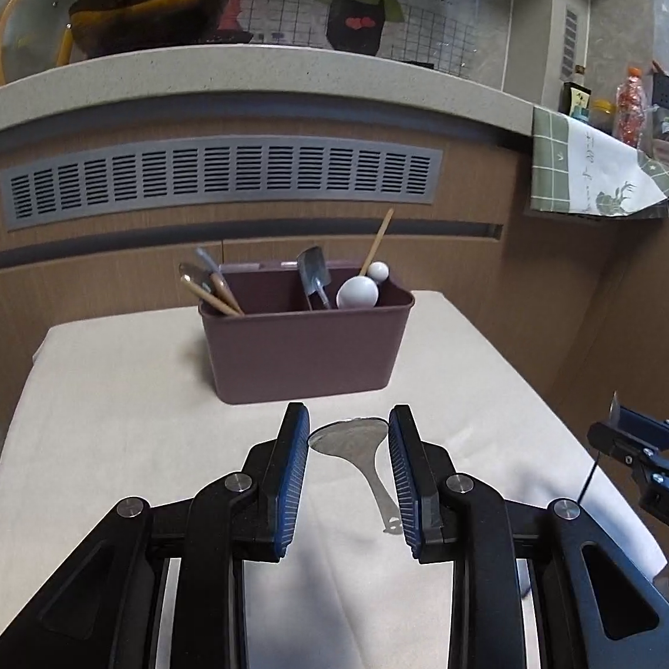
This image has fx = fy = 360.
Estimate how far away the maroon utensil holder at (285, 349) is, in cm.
32.2
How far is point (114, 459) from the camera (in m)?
0.250
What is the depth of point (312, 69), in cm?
32.2
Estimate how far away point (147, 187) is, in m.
0.353
